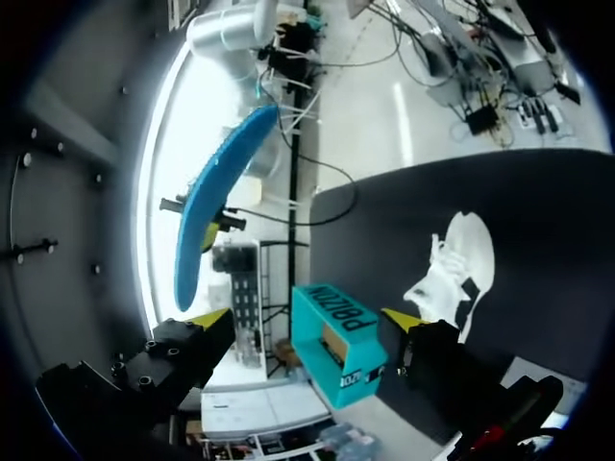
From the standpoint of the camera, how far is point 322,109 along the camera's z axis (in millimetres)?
2456

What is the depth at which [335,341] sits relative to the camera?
2.450ft

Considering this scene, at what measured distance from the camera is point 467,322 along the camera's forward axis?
0.271 metres

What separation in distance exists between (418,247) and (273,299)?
125.26 inches

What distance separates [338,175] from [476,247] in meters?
2.051

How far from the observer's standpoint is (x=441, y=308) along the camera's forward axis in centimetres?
24.1

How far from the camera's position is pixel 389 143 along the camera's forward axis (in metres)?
1.429

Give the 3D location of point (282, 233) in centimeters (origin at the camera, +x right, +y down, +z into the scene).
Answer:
(-41.2, -4.0, 325.8)

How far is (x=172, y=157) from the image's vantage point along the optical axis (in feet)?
8.052

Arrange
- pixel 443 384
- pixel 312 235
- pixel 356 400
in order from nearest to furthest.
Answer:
pixel 443 384
pixel 356 400
pixel 312 235

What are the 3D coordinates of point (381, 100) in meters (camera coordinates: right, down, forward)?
(0.649, -1.220, 1.436)

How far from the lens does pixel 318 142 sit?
8.491ft

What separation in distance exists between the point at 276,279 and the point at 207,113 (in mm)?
3034

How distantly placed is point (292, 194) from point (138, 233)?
2.499 m

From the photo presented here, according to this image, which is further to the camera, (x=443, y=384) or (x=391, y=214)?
(x=391, y=214)

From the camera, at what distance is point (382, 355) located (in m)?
0.470

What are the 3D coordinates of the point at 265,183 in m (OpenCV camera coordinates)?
(-0.683, -0.837, 3.116)

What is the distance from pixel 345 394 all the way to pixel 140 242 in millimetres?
2967

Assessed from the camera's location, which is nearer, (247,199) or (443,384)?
(443,384)

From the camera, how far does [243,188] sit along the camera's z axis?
2902 mm

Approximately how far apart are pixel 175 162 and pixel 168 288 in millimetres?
1976

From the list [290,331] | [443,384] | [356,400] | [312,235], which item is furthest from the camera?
[290,331]

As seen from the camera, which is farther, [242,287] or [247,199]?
[247,199]
